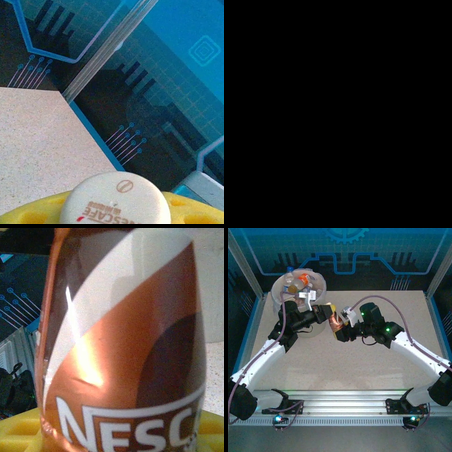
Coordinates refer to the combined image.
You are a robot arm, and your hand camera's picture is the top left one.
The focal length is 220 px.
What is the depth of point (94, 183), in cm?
7.2
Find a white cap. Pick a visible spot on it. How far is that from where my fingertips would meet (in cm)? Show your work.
Where the fingertips would meet: pixel (117, 202), depth: about 9.3 cm
White cap: pixel (115, 215), depth: about 6.2 cm
Forward = object depth - fingertip depth = 6.2 - 9.3 = -3.1 cm
Right of the fingertips: about -0.1 cm
Down from the fingertips: about -0.8 cm
Straight-line distance = sqrt(forward^2 + right^2 + down^2) = sqrt((-3.1)^2 + (-0.1)^2 + (-0.8)^2) = 3.2 cm
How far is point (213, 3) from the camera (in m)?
0.66
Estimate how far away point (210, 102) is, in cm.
68.0
